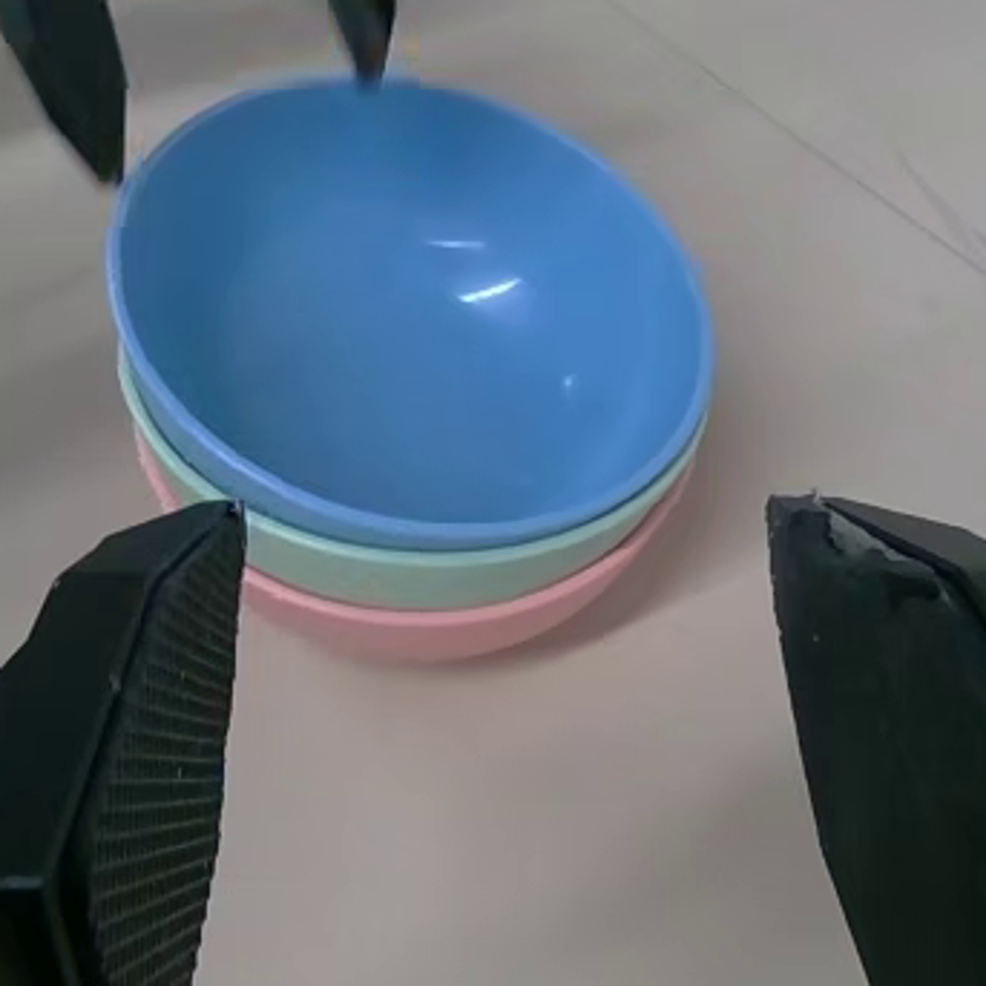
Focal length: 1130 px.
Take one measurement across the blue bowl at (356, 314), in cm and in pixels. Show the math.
Real size ≈ 13.2 cm
Edge pixels: (116, 314), (705, 314)
Size in the image = 705 - 116 = 589 px
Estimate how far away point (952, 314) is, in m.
0.34
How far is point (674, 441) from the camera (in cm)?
23.5
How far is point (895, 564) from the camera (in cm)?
7.9
